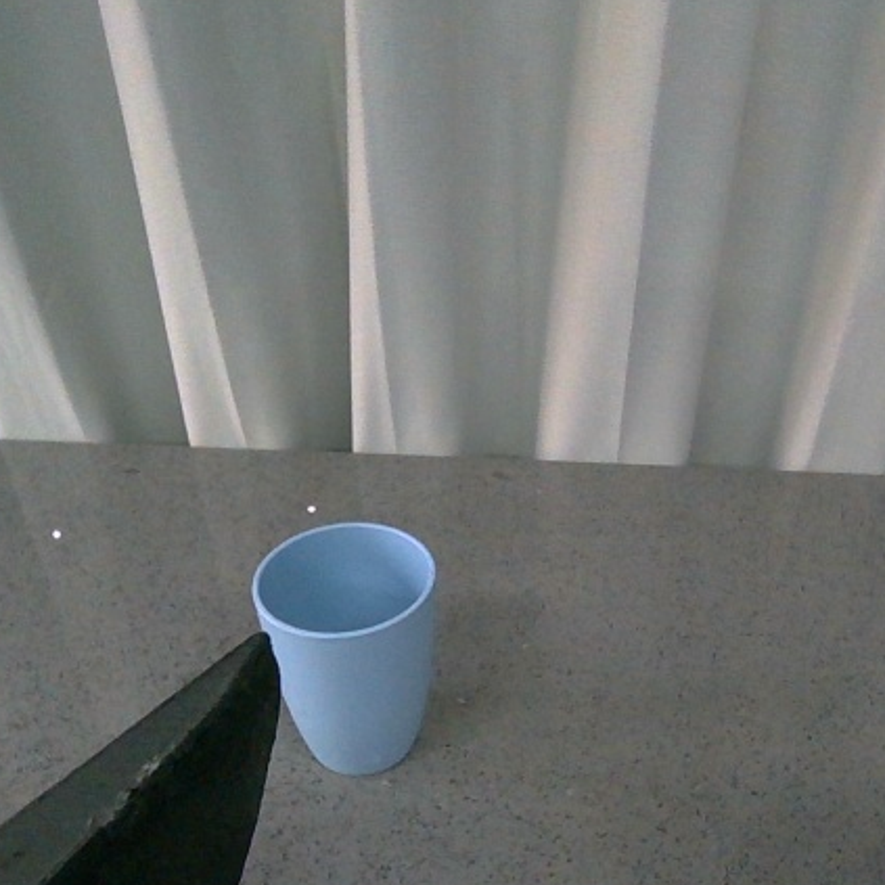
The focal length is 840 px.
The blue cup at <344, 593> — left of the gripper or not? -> Yes
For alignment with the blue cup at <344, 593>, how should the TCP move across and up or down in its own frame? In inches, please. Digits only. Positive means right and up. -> -4.2, -7.2
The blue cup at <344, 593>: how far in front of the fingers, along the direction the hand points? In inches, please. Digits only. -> 10.1
